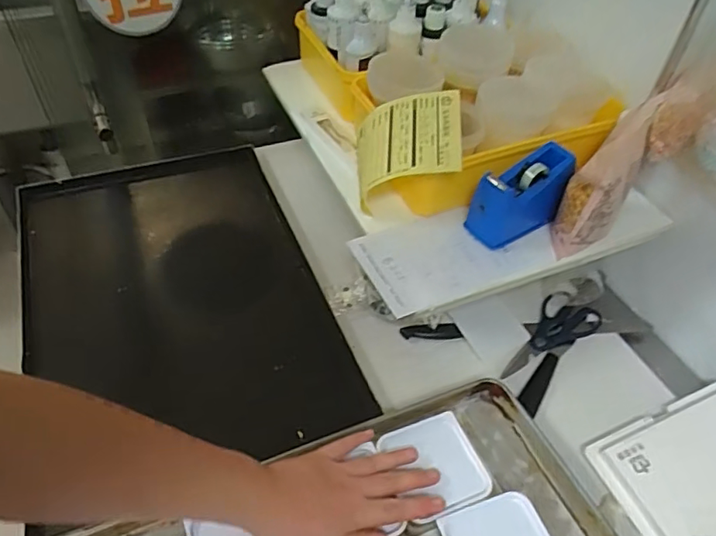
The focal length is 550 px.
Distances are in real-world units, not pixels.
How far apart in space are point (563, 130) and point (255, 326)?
20.02 inches

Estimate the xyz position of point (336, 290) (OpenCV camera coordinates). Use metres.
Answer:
(-0.031, 0.032, 0.806)

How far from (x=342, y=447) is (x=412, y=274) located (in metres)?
0.22

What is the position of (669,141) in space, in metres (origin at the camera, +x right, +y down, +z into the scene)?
(0.379, -0.154, 0.673)

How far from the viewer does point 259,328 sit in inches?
32.00

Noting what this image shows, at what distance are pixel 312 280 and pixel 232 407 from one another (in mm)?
223

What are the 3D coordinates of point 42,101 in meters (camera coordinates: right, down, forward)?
(-0.982, -0.519, 1.718)

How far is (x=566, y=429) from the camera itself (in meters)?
0.70

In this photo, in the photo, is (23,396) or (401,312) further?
(401,312)

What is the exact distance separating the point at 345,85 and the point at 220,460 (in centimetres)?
58.5

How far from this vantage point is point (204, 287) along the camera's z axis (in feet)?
2.85

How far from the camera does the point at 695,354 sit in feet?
2.59

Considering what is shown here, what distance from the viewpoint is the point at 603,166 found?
0.59 m

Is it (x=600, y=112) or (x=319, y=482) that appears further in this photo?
(x=600, y=112)

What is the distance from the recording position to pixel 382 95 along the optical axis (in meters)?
0.81

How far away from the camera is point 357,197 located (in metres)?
0.75

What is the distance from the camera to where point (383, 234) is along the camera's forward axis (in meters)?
0.69

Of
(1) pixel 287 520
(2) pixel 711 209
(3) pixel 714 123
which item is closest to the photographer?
(1) pixel 287 520

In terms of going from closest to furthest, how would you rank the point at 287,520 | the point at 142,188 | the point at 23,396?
the point at 23,396
the point at 287,520
the point at 142,188

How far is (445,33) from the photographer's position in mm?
818

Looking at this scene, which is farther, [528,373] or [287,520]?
[528,373]

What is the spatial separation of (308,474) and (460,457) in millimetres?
165

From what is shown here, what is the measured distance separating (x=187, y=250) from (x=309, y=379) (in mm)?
323
